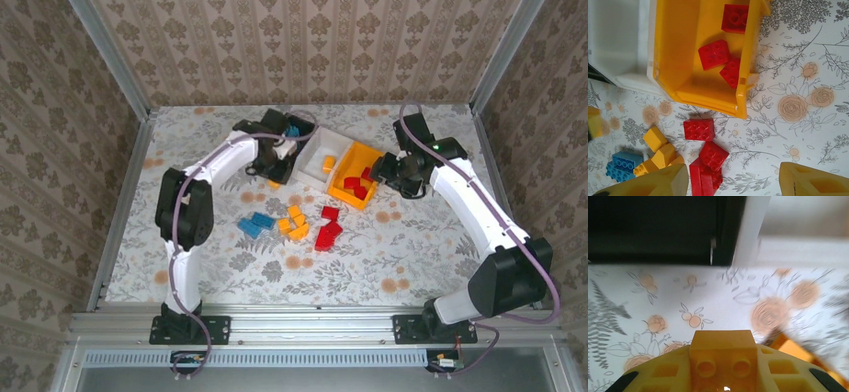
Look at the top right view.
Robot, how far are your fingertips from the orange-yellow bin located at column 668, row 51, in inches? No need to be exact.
7 inches
